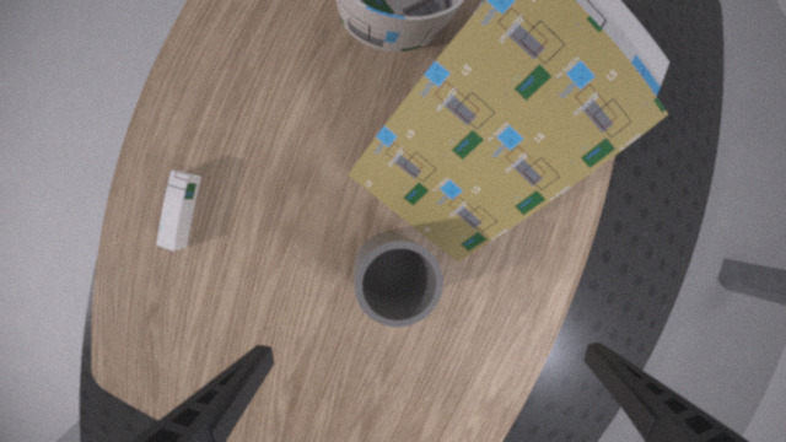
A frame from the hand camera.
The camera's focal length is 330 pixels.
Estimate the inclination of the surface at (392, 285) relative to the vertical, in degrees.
approx. 90 degrees

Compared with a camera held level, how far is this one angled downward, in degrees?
approx. 81 degrees

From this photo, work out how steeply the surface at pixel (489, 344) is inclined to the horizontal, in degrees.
approx. 0 degrees

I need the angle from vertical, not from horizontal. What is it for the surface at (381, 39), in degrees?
approx. 5 degrees

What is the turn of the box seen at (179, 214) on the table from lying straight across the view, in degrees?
approx. 74 degrees

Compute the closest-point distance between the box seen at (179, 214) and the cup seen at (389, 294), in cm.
approx. 14cm

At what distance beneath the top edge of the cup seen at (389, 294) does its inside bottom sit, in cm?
approx. 5cm

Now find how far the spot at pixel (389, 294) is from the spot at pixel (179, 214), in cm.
approx. 17cm

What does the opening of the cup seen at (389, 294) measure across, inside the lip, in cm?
approx. 5cm

